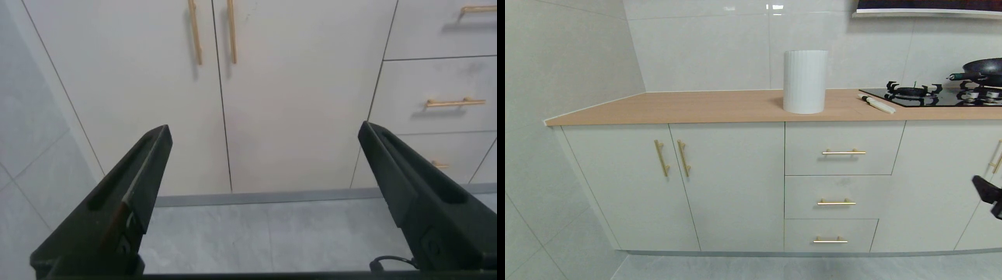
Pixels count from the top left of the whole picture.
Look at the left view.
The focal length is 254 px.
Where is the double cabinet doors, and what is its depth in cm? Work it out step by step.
Location: (209, 94)
Edges: (69, 97), (372, 97)
Size in the image = 372 - 69 = 303 px
Real size ≈ 80.0 cm
Distance = focal length · real size / size in the image = 254 · 80.0 / 303 = 67.1 cm
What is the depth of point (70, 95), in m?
0.65
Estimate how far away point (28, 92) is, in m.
0.57
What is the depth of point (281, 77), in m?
0.64
